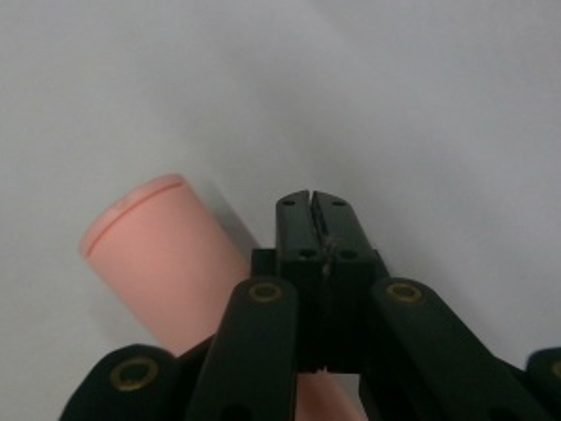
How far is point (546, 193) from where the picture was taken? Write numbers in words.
Fourteen centimetres
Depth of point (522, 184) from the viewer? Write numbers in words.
Fourteen centimetres
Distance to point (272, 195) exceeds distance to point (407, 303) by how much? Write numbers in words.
Six centimetres
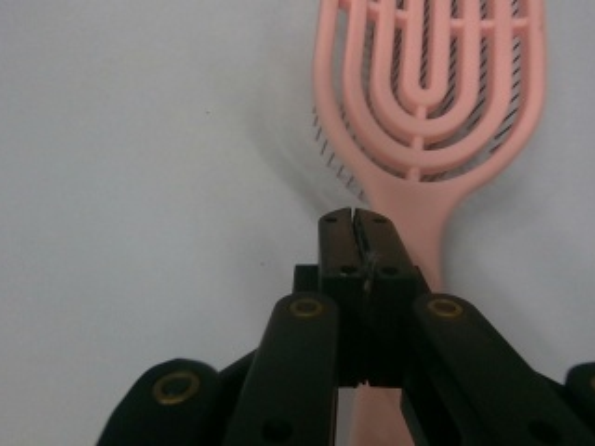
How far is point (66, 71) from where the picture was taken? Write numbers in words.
Sixteen centimetres
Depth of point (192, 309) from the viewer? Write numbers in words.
Fourteen centimetres
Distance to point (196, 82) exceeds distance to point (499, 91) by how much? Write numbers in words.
Four centimetres
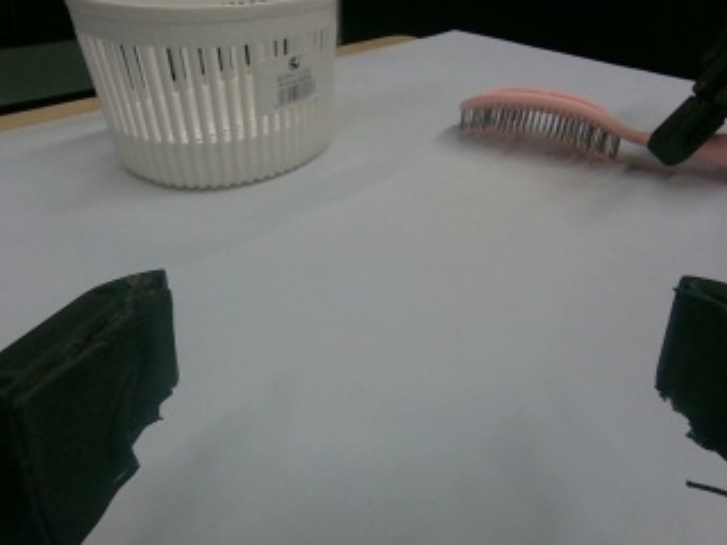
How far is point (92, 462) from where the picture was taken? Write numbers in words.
Seven centimetres
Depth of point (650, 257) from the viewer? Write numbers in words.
Twenty-six centimetres
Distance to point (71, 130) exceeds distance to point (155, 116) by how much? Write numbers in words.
Ten centimetres
